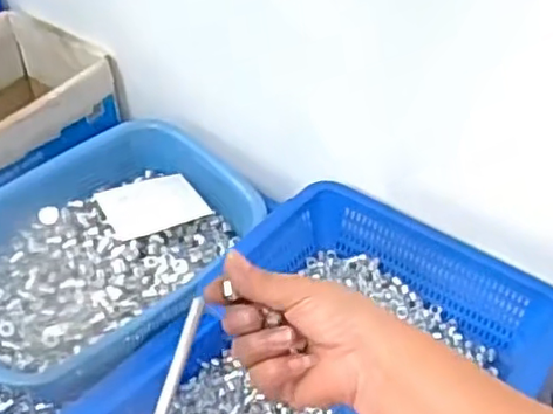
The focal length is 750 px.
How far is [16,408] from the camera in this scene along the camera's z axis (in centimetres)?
76.4

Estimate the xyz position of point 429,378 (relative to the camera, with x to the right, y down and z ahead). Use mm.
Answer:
(90, 101, 431)

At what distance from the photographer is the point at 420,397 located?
1.393ft

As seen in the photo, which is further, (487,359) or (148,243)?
(148,243)

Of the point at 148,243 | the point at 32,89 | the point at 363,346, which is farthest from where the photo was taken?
the point at 32,89

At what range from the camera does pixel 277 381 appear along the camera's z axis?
0.47 meters

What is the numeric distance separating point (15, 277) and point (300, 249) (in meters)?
0.32

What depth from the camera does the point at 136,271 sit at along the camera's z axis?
0.83 meters

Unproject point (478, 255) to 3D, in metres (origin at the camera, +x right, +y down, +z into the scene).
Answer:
(0.210, 0.050, 0.761)

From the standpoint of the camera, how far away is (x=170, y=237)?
2.871ft

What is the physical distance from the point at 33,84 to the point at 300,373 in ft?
2.66

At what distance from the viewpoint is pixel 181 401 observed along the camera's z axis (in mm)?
752

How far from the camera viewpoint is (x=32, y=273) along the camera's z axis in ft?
2.78

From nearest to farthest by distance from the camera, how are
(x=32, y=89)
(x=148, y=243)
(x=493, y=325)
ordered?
(x=493, y=325)
(x=148, y=243)
(x=32, y=89)

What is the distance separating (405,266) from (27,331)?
40.6cm

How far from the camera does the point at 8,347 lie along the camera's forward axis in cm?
76.9

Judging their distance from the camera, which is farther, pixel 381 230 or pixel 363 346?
pixel 381 230

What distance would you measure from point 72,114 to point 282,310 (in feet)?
1.92

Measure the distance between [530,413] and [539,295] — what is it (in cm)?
33.5

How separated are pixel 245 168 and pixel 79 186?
209 mm

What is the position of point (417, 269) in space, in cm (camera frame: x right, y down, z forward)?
(15.4, 6.9, 80.4)

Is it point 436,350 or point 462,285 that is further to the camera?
point 462,285

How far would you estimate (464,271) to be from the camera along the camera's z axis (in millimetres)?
769
